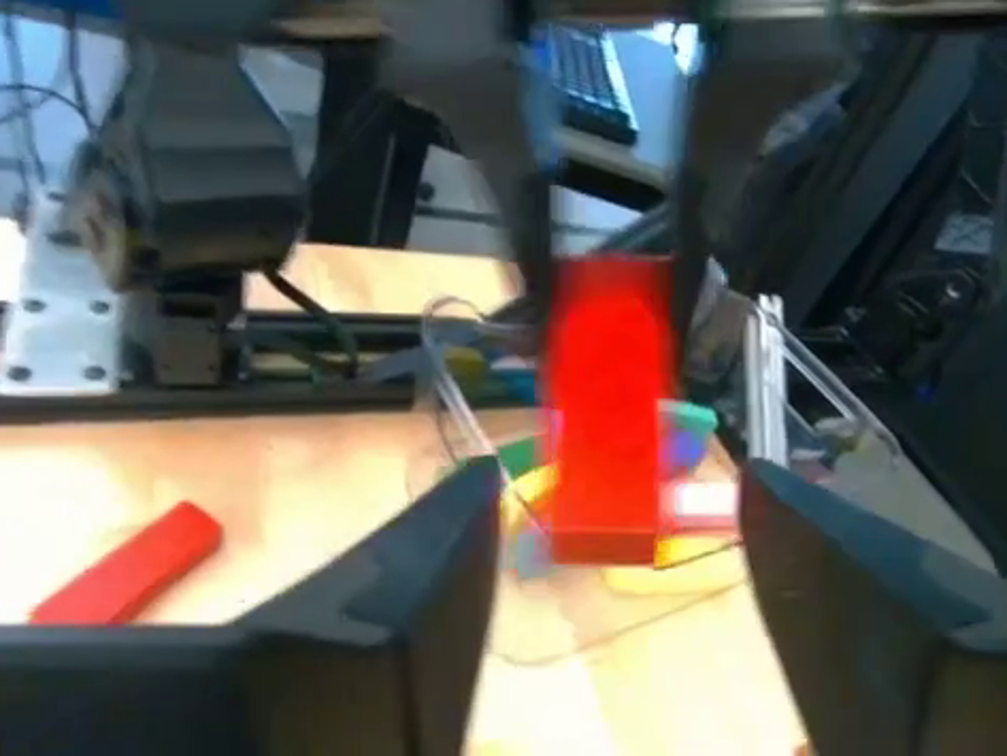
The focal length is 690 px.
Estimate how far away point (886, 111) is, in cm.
41.5
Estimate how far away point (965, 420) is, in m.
2.044
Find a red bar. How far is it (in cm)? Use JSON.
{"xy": [105, 597], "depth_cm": 28.2}
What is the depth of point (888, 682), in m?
0.066
